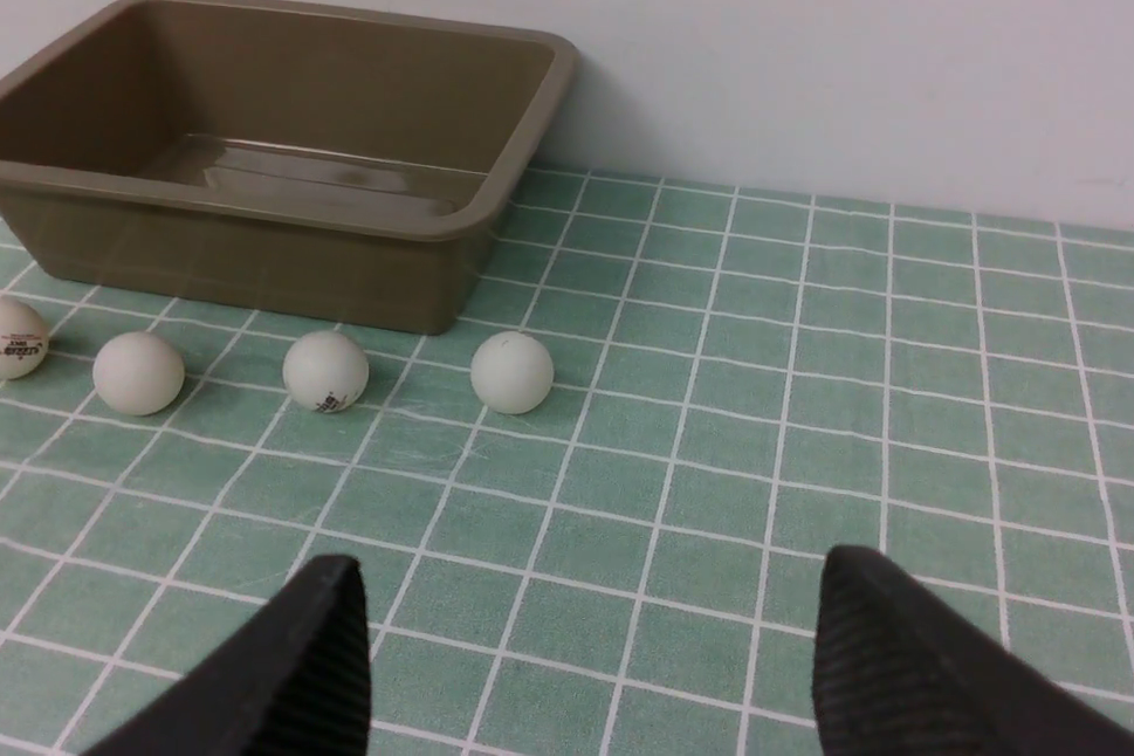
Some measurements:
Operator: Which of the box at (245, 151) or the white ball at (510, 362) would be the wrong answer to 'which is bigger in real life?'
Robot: the white ball
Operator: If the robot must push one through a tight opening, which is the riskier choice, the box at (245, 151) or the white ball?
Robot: the box
